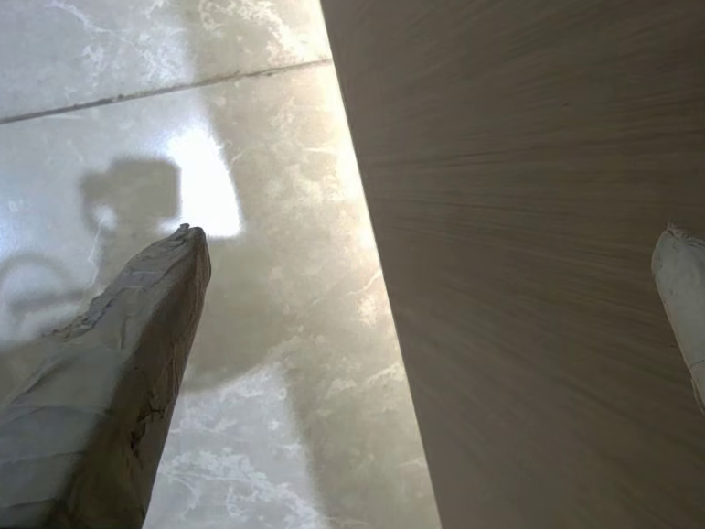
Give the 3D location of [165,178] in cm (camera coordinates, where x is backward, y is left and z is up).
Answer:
(-54.1, 16.5, 7.7)

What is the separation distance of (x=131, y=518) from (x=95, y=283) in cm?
49.7

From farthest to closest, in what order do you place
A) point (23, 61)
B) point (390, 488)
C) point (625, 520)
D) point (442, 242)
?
point (390, 488) → point (23, 61) → point (442, 242) → point (625, 520)

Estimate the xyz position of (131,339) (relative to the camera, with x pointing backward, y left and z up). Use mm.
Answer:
(-90, 33, -11)

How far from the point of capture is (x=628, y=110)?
0.129 meters

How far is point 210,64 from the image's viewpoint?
1.771 ft

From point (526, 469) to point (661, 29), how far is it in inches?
6.22

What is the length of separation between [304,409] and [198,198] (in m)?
0.232

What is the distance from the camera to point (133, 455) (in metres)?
0.085

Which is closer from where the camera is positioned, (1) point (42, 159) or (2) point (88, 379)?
(2) point (88, 379)

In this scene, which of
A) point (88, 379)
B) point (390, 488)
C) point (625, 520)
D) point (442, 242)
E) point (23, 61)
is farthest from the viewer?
point (390, 488)

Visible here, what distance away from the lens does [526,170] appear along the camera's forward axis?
16.7cm

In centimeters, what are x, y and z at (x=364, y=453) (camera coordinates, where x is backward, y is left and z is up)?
(-62.4, -1.3, -20.1)

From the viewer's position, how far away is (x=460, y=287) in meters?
0.234

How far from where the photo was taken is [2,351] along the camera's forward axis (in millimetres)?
523

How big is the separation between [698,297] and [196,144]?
506 mm

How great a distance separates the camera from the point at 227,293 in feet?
1.862

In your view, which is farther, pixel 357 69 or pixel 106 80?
pixel 106 80

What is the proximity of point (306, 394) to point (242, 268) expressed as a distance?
0.144 metres

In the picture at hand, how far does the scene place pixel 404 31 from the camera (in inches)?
8.78

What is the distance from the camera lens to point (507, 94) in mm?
167

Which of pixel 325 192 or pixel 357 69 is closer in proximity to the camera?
pixel 357 69

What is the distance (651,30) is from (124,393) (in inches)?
4.76
